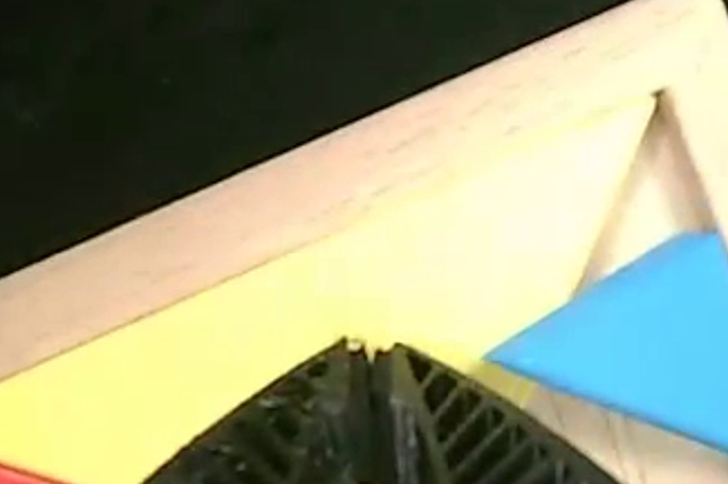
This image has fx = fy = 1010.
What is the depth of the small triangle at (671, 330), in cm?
12.5
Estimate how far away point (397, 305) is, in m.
0.13
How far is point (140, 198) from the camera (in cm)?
12.5
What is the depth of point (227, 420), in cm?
10.8
